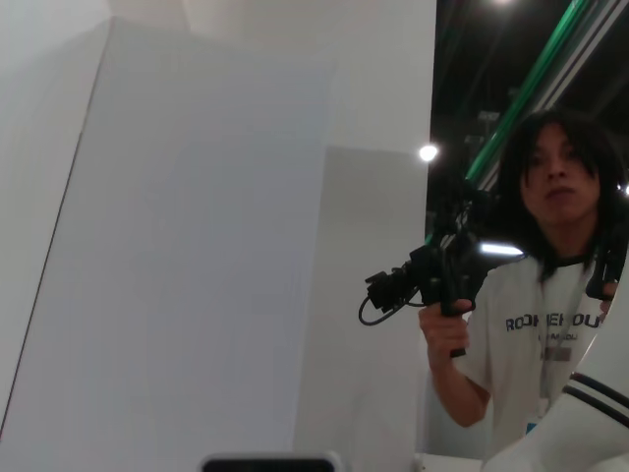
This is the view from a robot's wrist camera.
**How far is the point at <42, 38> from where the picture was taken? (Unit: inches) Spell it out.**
thirty-one inches

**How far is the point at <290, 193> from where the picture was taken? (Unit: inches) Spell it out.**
thirty-seven inches

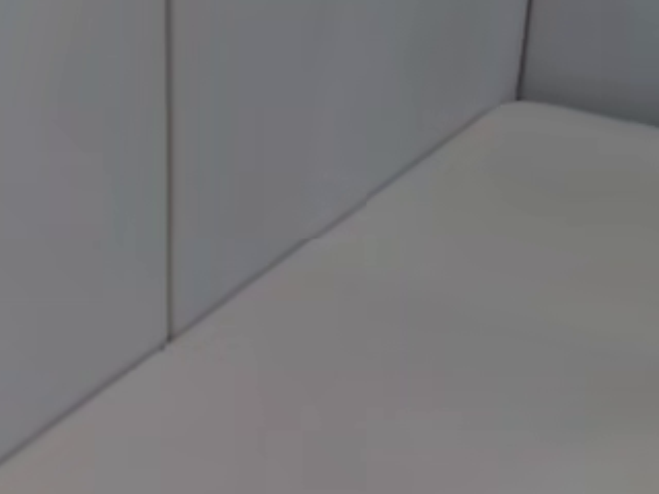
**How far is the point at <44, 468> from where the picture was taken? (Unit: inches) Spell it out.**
seventeen inches

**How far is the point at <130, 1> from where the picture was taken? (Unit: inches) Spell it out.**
seventeen inches

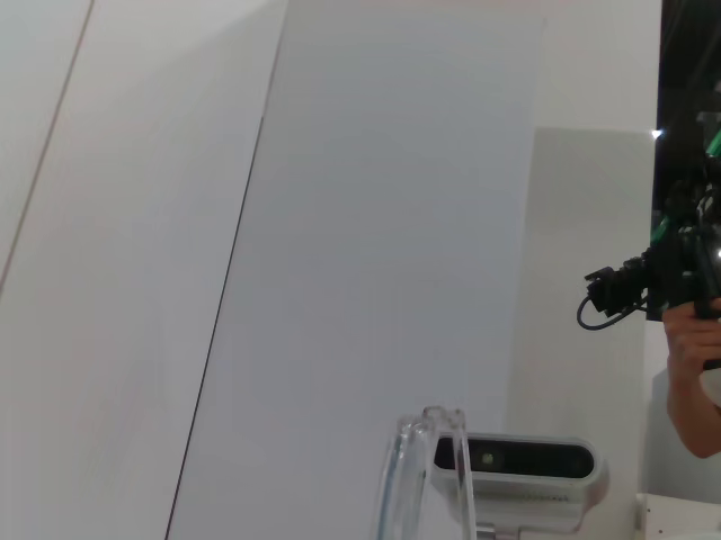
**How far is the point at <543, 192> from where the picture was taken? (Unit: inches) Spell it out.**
seventy-nine inches

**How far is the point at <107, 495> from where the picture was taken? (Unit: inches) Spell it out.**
twenty-six inches

